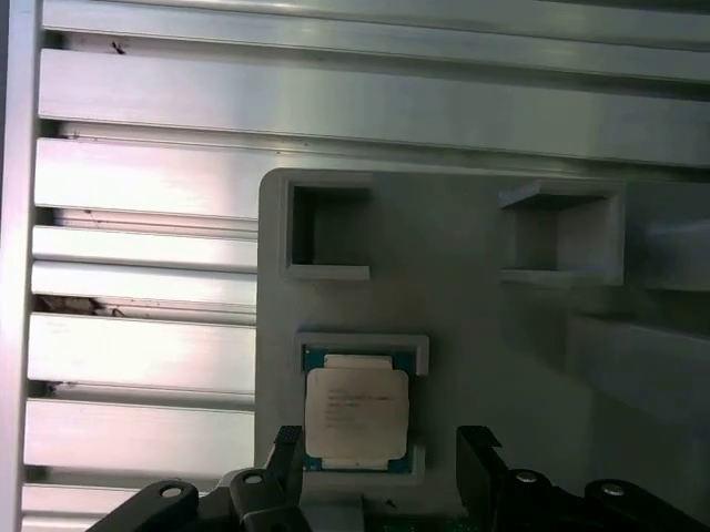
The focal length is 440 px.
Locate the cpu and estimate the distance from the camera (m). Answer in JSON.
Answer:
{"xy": [355, 411], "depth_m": 0.182}

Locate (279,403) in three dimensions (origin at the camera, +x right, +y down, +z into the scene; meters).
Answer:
(-0.033, 0.059, 0.196)

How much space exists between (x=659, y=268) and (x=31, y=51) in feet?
0.968

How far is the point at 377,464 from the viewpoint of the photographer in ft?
0.612

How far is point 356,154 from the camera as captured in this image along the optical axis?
0.202 m

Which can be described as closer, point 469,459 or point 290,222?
point 469,459

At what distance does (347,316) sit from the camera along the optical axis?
7.69 inches

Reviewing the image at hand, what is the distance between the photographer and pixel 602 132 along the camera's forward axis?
0.666 ft

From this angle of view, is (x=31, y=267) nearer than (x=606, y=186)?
No

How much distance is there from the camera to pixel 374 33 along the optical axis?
19.9 cm

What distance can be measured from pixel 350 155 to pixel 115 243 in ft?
0.374

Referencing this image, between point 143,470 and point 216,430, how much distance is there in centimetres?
4.0

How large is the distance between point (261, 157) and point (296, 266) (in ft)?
0.224

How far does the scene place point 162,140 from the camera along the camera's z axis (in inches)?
7.82

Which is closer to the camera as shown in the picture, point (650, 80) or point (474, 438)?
point (474, 438)

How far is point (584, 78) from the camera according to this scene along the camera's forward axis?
203 mm

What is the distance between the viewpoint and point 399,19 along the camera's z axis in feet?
0.655

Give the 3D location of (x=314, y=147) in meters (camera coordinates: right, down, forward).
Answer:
(-0.018, -0.057, 0.201)
